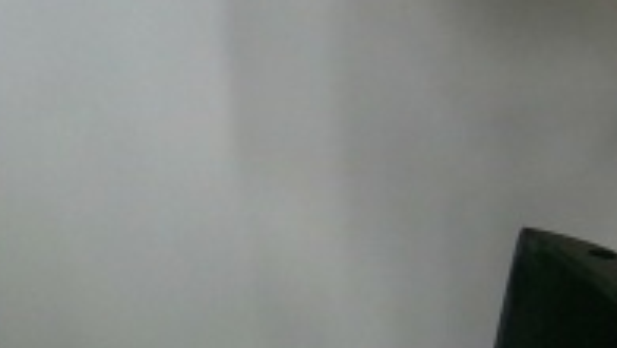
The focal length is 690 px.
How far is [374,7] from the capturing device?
0.658ft

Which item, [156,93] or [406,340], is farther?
[406,340]

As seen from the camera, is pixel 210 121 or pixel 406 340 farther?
pixel 406 340

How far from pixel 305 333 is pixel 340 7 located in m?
0.100

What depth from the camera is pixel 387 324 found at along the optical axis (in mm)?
223

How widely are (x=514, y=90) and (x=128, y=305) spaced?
131 millimetres

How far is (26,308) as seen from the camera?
0.213 meters

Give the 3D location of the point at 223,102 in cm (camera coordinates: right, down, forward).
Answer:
(-2.6, -2.1, 20.4)

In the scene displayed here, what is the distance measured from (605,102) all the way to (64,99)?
15.3 centimetres

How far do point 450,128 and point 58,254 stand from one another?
125 mm

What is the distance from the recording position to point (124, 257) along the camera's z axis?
8.35 inches

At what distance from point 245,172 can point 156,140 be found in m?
0.028

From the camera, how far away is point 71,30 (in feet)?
0.640

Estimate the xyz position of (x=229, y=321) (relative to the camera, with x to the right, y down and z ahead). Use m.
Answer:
(-0.026, 0.048, 0.220)

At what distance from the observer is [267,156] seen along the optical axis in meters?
0.208

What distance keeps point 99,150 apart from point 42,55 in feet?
0.107

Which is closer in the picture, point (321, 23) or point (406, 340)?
point (321, 23)

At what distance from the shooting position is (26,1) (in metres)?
0.192

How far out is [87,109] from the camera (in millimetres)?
201

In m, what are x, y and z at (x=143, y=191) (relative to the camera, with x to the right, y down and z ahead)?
(-0.051, 0.005, 0.208)

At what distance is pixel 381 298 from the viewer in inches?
8.71
